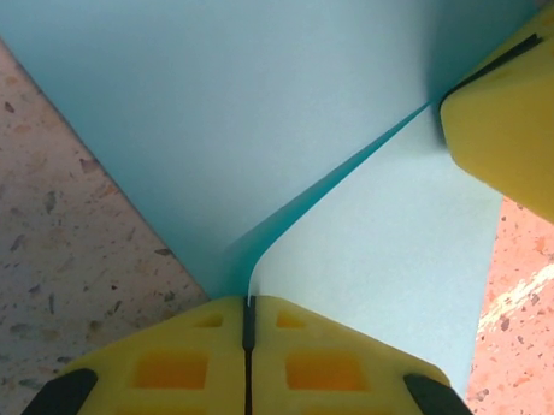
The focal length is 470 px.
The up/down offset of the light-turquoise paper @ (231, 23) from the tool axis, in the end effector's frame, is 2 inches up.
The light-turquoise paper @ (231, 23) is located 2 inches from the end effector's fingertips.
